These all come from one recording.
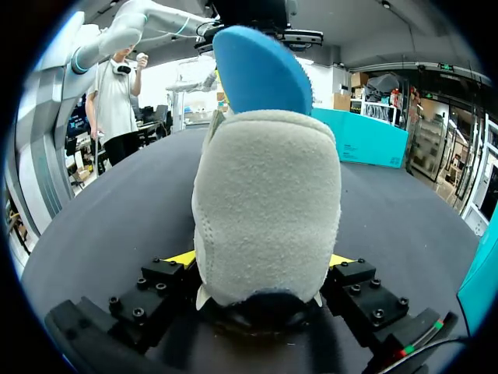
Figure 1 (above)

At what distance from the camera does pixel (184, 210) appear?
195 mm
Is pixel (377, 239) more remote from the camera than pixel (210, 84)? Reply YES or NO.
NO
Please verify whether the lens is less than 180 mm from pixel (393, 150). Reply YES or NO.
NO
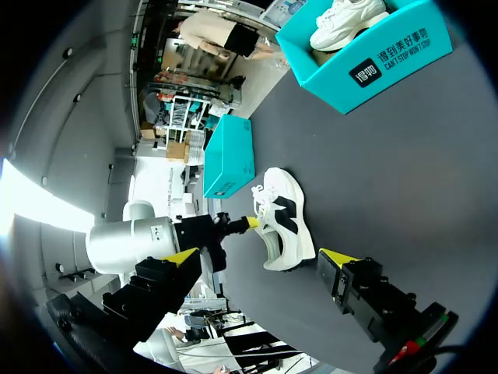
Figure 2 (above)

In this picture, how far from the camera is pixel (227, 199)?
930 mm
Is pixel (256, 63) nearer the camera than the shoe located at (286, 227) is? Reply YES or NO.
NO
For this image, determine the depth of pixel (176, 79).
2404 mm
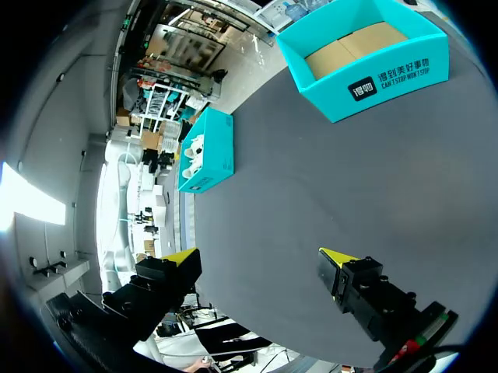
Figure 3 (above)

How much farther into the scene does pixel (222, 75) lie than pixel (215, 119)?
2242 mm
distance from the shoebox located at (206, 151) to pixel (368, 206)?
545 mm
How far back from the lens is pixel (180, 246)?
1249 mm
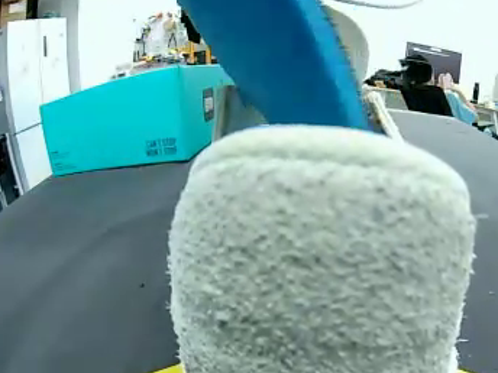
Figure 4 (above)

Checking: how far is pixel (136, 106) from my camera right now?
422 mm
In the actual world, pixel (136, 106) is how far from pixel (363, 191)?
439 mm
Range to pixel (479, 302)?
138 mm
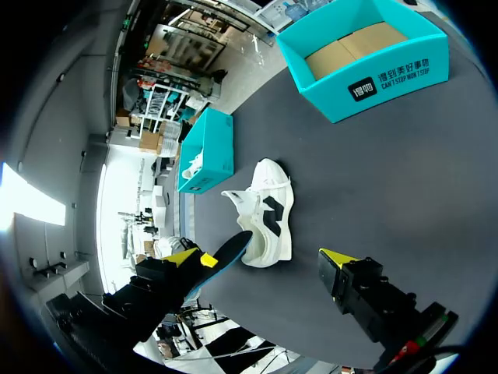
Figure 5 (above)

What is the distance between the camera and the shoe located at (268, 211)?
390 mm
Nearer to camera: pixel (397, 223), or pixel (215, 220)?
pixel (397, 223)
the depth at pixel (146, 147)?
2211 mm
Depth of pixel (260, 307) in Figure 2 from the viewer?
563 mm
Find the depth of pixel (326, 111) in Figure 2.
353 mm
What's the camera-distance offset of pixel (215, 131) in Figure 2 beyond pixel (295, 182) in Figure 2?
350 mm
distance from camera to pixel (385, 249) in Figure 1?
141 mm
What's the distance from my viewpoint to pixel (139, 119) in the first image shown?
3525 mm
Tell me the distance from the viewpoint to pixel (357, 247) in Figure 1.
149 mm
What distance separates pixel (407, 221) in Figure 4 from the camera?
42 mm
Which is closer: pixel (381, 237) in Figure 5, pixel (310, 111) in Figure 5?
pixel (381, 237) in Figure 5
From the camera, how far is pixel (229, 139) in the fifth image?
665 mm
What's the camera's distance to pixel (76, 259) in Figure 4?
232 mm
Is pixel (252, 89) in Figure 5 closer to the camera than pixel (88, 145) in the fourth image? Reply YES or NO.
NO
